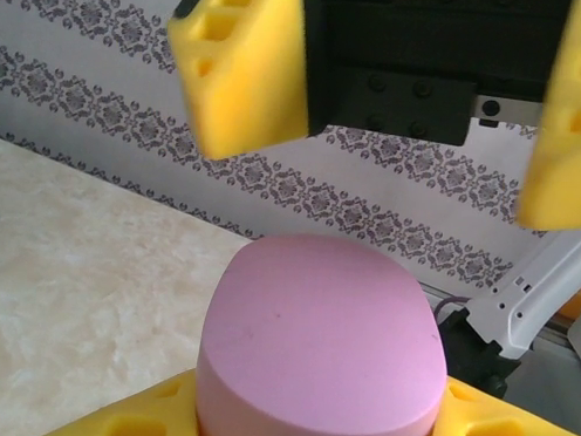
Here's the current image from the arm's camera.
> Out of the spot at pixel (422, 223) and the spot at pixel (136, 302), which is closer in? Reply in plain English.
That would be the spot at pixel (136, 302).
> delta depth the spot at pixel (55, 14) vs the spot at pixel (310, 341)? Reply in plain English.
61.0 centimetres farther.
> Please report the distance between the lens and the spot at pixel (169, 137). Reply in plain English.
Estimated at 74.6 centimetres.
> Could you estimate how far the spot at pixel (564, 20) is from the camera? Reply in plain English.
Close to 12.6 centimetres.
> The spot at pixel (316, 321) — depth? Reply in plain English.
About 7.2 centimetres.
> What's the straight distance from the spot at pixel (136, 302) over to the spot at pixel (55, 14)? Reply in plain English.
About 44.8 centimetres.
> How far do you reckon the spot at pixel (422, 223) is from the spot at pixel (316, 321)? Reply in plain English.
The distance is about 72.9 centimetres.
